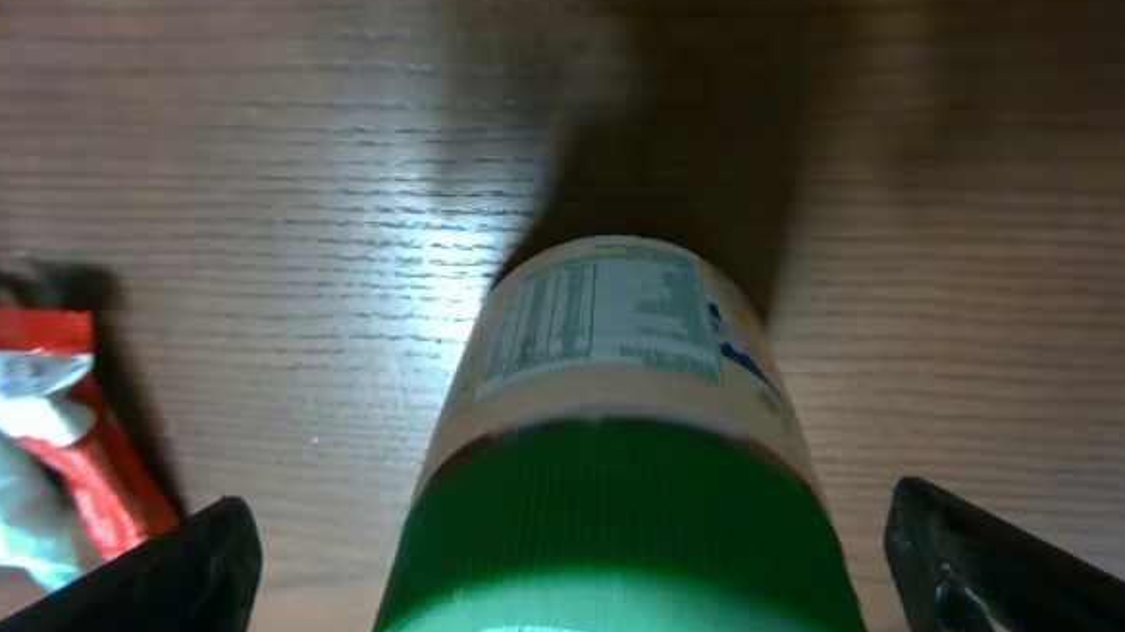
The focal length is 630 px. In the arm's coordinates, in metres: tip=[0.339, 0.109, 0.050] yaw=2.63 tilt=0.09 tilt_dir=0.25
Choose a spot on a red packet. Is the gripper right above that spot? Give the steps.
Red packet: at (27, 345)
Going straight down, the gripper lands at: (577, 340)
Error right in the image ≈ -0.127 m
Error up in the image ≈ 0.001 m
Image right, in the arm's axes = (cos(yaw), sin(yaw)) = (cos(2.63), sin(2.63)) = (-0.872, 0.490)
Image up, in the arm's axes = (-sin(yaw), cos(yaw)) = (-0.490, -0.872)
Move = error right × image right + error up × image up = -0.127 × (-0.872, 0.490) + 0.001 × (-0.490, -0.872) = (0.110, -0.063) m
New position = tip + move = (0.339, 0.109) + (0.110, -0.063) = (0.449, 0.046) m
Distance to move = √(0.110² + (-0.063)²) = 0.127 m
Lined up (within 0.02 m)? 0.127 ≥ 0.02, so no
